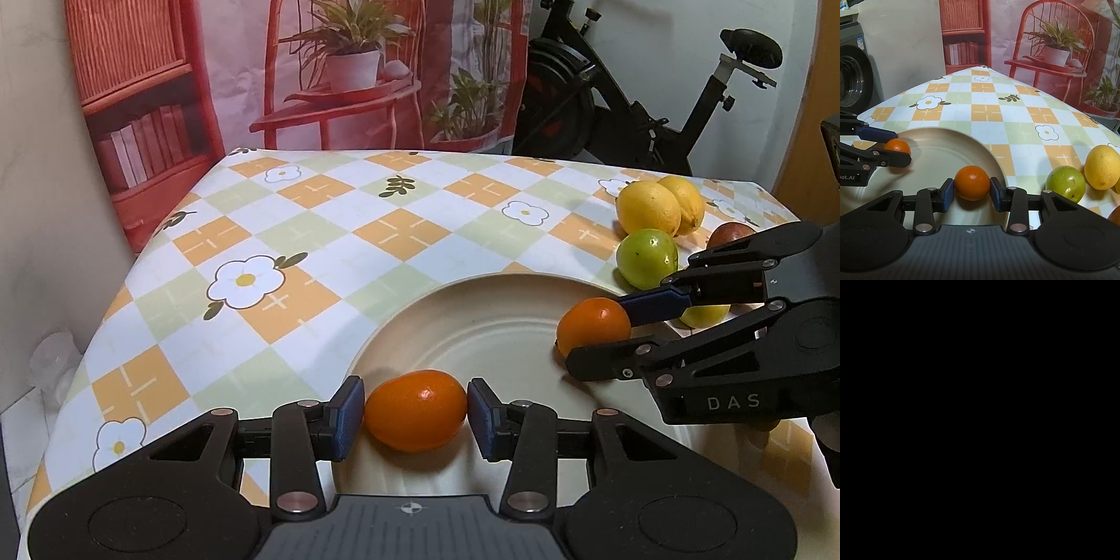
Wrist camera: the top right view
the round orange at (972, 183) distance from lens: 129mm
direct distance pixel (1021, 42)–the green fruit at (1065, 184): 677mm
estimated depth of the green fruit at (1065, 184): 142mm
measured depth of pixel (876, 86): 1036mm
farthest of pixel (1021, 42) and pixel (992, 265): pixel (1021, 42)
